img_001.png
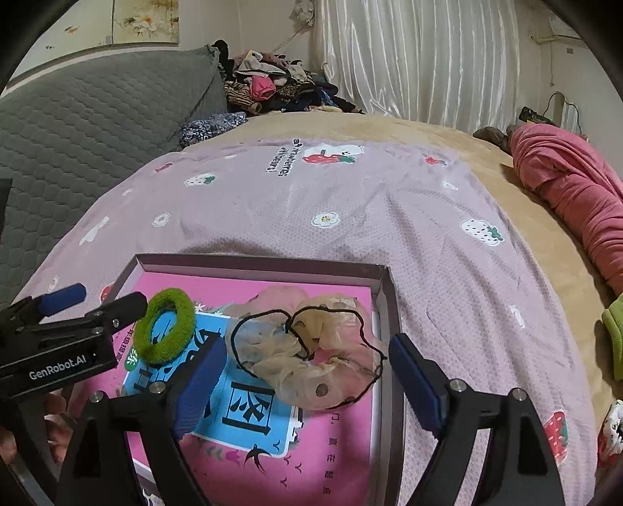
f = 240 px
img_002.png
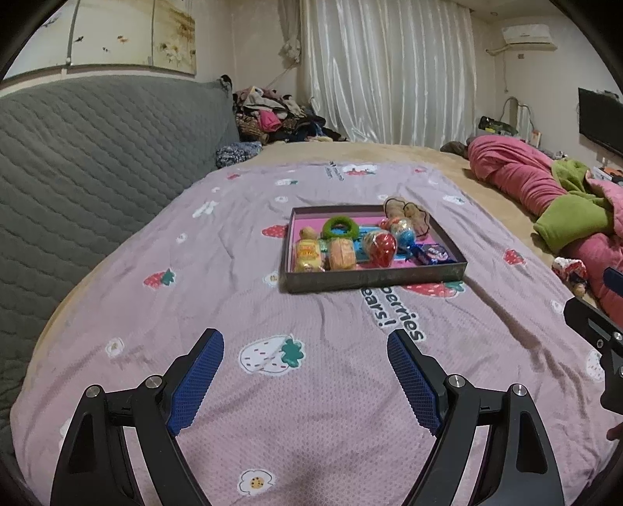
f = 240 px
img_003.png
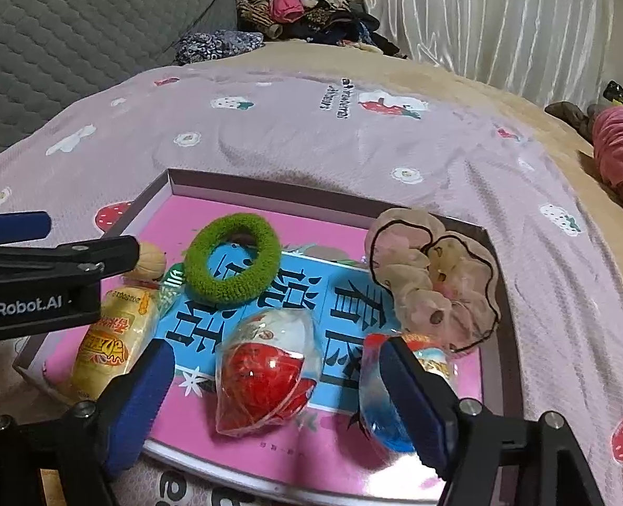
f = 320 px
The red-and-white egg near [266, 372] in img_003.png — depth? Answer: Around 133 mm.
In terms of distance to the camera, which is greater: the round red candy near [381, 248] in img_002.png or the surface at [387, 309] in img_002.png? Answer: It would be the round red candy near [381, 248] in img_002.png.
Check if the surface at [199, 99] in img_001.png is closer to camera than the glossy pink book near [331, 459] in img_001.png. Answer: Nope.
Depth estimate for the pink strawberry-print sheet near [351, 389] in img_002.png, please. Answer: Approximately 220 mm.
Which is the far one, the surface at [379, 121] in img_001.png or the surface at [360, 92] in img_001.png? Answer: The surface at [360, 92] in img_001.png is the farther one.
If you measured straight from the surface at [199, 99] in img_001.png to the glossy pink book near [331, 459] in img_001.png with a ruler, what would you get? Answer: Straight line: 1442 mm.
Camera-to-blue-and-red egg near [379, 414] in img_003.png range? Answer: I'd say 137 mm.
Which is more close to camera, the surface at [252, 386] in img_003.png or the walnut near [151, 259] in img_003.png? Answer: The surface at [252, 386] in img_003.png, I think.
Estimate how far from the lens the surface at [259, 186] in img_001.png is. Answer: Looks like 389 mm.
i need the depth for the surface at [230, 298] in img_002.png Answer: About 339 mm from the camera.
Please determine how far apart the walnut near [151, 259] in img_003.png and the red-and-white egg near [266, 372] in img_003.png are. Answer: About 126 mm apart.
